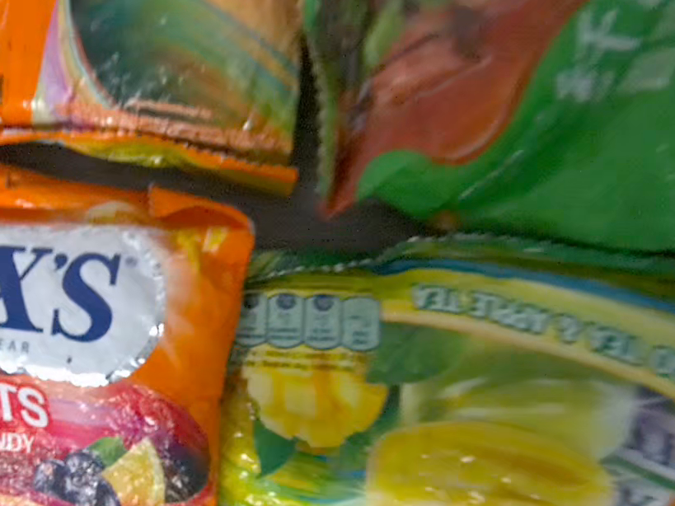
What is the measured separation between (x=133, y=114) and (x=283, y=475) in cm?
8.9

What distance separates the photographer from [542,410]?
13.5cm

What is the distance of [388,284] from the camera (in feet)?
0.46

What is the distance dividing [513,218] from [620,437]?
0.160 ft

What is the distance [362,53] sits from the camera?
12.3 centimetres

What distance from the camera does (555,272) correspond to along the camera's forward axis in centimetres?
14.3

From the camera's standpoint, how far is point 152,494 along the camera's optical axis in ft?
0.38

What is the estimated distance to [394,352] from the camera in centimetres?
13.3

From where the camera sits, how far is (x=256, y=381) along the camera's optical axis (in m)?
0.13

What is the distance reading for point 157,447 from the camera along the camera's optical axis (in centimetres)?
11.5

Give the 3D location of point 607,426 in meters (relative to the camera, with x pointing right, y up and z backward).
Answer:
(0.054, -0.036, -0.137)

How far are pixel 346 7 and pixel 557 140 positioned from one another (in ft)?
0.17

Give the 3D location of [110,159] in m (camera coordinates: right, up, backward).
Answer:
(-0.059, 0.024, -0.140)

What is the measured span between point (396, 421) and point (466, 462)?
17 millimetres

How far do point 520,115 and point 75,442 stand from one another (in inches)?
4.53

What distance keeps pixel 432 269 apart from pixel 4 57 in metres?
0.11

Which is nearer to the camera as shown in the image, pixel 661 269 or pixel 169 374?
pixel 169 374

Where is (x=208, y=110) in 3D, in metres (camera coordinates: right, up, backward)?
(-0.031, 0.032, -0.135)

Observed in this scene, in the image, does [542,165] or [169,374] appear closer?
[169,374]

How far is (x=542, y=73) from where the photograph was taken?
0.439 feet
